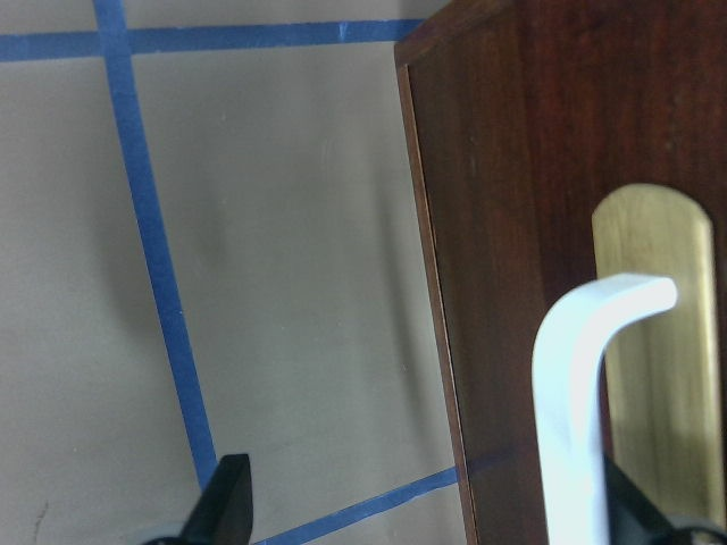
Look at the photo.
[request] Determine whether the surface at (643, 168) is positioned at a distance of less than 11 inches from the camera.
[reply] yes
[request] Determine whether the surface at (151, 352) is positioned at a distance of less than 4 inches from the camera.
[reply] no
[request] Determine whether the surface at (618, 76) is positioned at a distance of less than 3 inches from the camera.
[reply] no
[request] Determine whether the surface at (699, 182) is positioned at a distance of less than 10 inches from the camera.
[reply] yes
[request] Determine whether the surface at (331, 47) is positioned at a distance of less than 20 inches from the camera.
[reply] yes
[request] Determine whether the surface at (358, 223) is positioned at a distance of less than 4 inches from the camera.
[reply] no
[request] I want to know how far the surface at (679, 223) is from the camera.
[reply] It's about 5.0 inches away.
[request] The surface at (331, 47) to the surface at (679, 223), how far?
[reply] Roughly 7.1 inches in a straight line.
